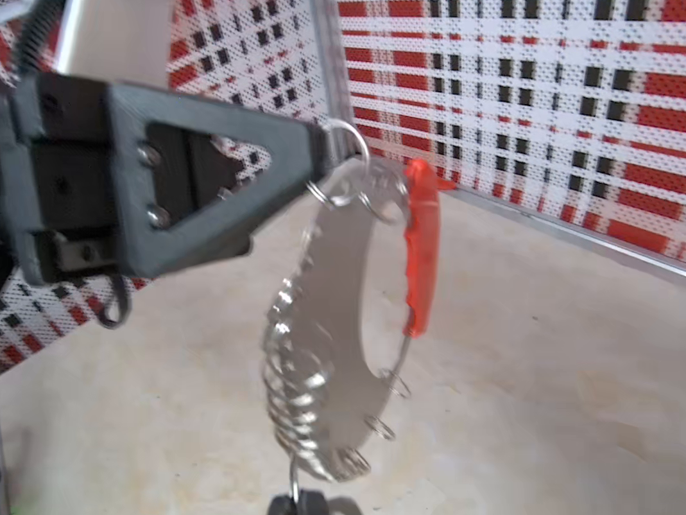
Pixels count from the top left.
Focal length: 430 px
the point at (189, 145) depth value = 16.3 centimetres
est. distance the point at (626, 112) to the point at (13, 219) = 60.7 centimetres
viewer distance to the point at (218, 235) = 14.9 centimetres
